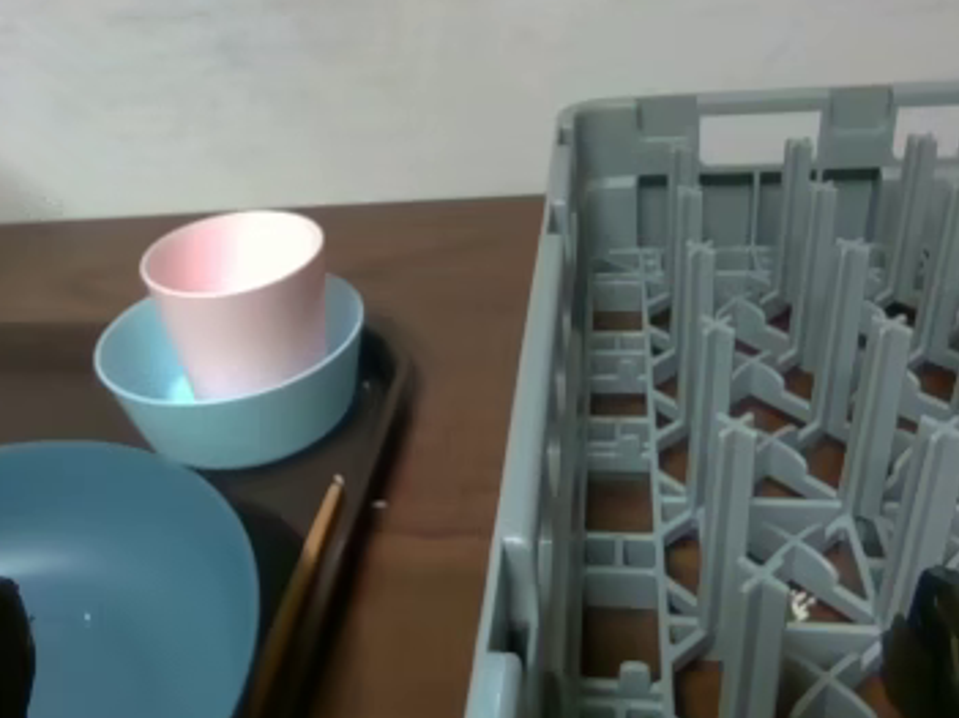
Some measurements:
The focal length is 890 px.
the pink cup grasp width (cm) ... 6.7
